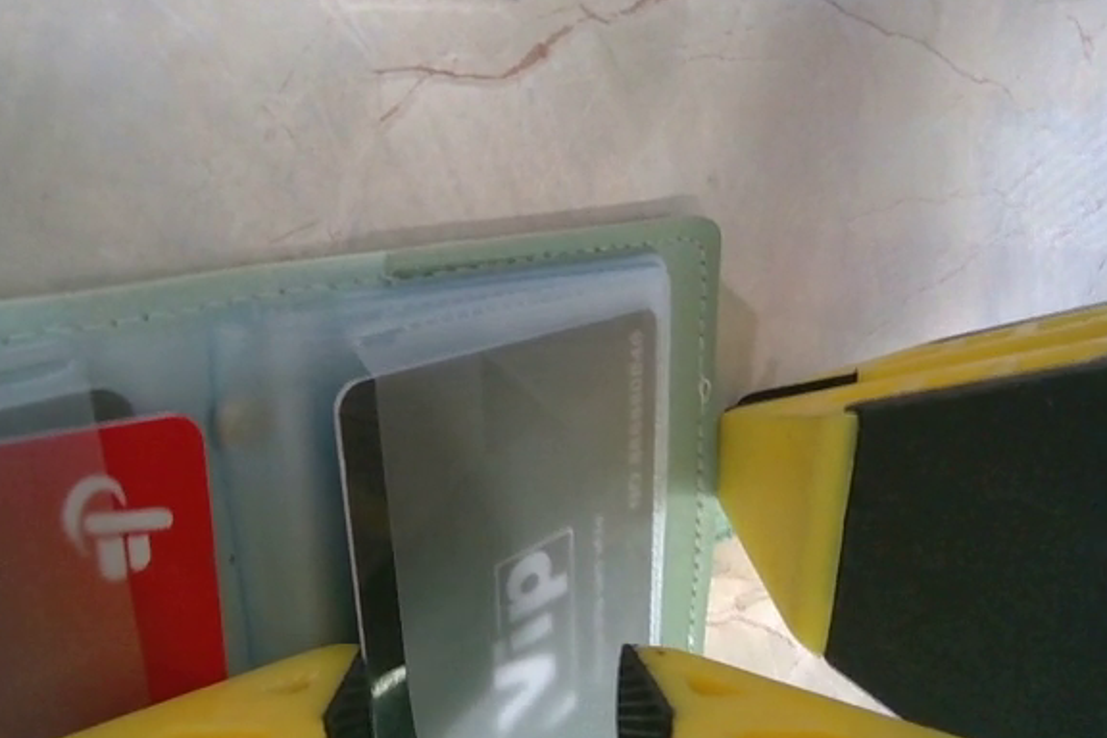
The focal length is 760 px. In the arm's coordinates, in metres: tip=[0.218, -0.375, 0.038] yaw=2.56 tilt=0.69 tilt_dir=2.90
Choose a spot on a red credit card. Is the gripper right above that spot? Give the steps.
Red credit card: at (45, 571)
Spot straight below the gripper: (467, 661)
Gap right in the picture: about -0.044 m
Gap up in the picture: about 0.026 m
Picture right, in the arm's axes = (cos(yaw), sin(yaw)) = (cos(2.56), sin(2.56)) = (-0.836, 0.549)
Picture up, in the arm's axes = (-sin(yaw), cos(yaw)) = (-0.549, -0.836)
Move = gap right * picture right + gap up * picture up = -0.044 * (-0.836, 0.549) + 0.026 * (-0.549, -0.836) = (0.023, -0.046) m
New position = tip + move = (0.218, -0.375) + (0.023, -0.046) = (0.241, -0.421) m
Length of the move = sqrt(0.023^2 + (-0.046)^2) = 0.051 m
Lined up (within 0.02 m)? 0.051 >= 0.02, so no
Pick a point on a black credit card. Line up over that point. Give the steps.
Black credit card: at (506, 514)
Spot straight below the gripper: (467, 661)
Gap right in the picture: about 0.006 m
Gap up in the picture: about 0.020 m
Picture right, in the arm's axes = (cos(yaw), sin(yaw)) = (cos(2.56), sin(2.56)) = (-0.836, 0.549)
Picture up, in the arm's axes = (-sin(yaw), cos(yaw)) = (-0.549, -0.836)
Move = gap right * picture right + gap up * picture up = 0.006 * (-0.836, 0.549) + 0.020 * (-0.549, -0.836) = (-0.016, -0.013) m
New position = tip + move = (0.218, -0.375) + (-0.016, -0.013) = (0.202, -0.388) m
Length of the move = sqrt((-0.016)^2 + (-0.013)^2) = 0.021 m
Lined up before the move (within 0.02 m)? 0.021 >= 0.02, so no
